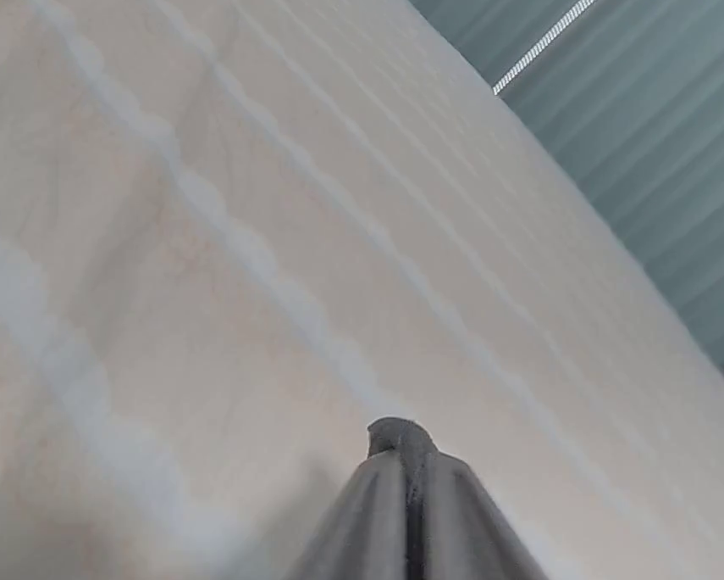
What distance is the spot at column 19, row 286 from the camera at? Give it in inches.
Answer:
It's roughly 3.9 in from the lens.
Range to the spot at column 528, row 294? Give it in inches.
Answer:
Around 12.8 in.
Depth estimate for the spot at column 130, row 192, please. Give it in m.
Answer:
Looks like 0.137 m.
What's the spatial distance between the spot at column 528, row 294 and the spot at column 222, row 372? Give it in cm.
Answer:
roughly 26.1 cm
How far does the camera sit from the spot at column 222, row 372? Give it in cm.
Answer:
About 12.8 cm from the camera.
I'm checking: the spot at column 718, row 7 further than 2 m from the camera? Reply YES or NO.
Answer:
NO.
